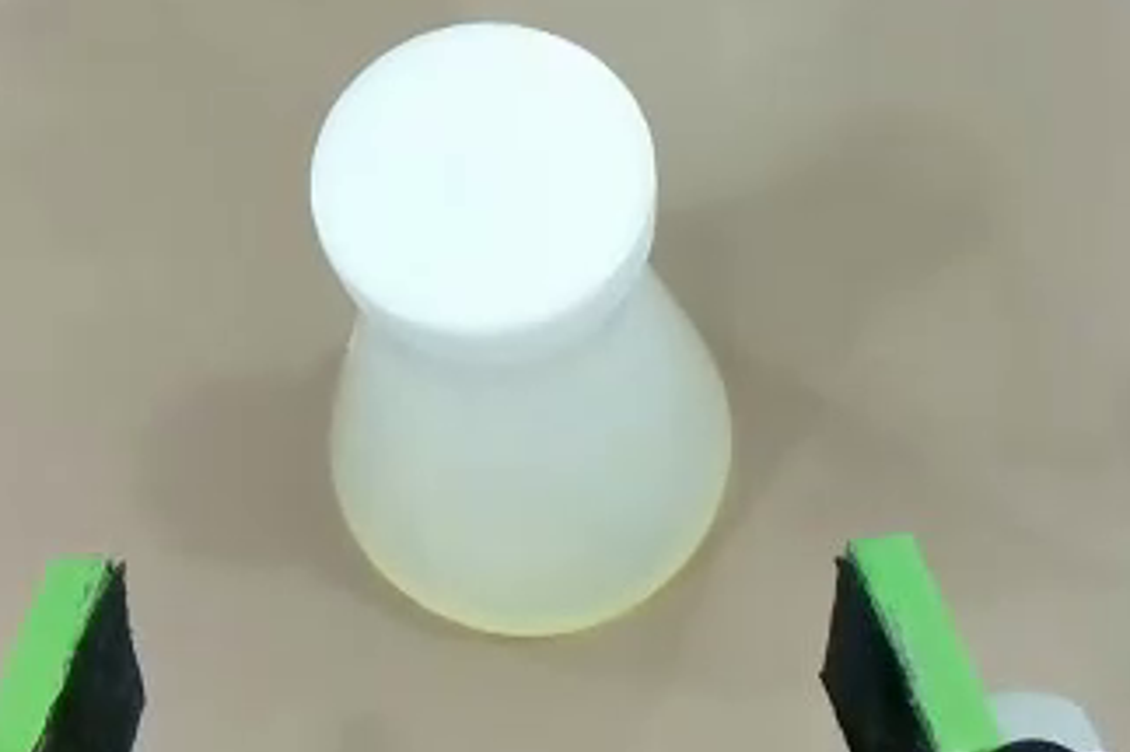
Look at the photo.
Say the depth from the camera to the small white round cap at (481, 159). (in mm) Around 182 millimeters
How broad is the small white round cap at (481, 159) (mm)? Around 49 millimeters
